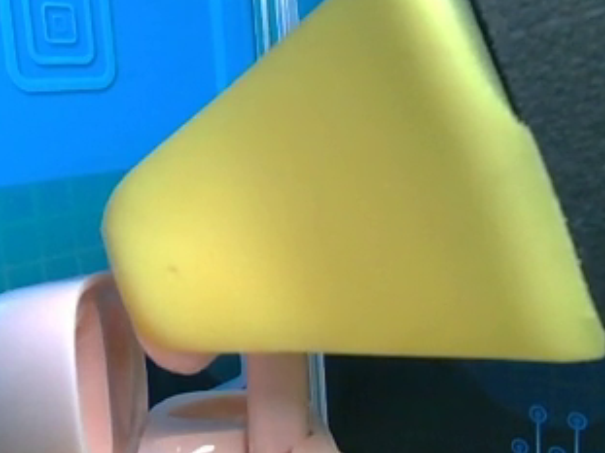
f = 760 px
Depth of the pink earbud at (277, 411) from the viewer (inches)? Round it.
The camera is 3 in from the pink earbud at (277, 411).
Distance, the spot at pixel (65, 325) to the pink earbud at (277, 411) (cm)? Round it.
Straight line: 2 cm.
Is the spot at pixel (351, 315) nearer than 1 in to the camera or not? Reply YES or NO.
NO
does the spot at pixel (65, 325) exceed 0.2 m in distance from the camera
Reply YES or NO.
NO
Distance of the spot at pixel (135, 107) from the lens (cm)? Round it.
Somewhere near 71 cm.
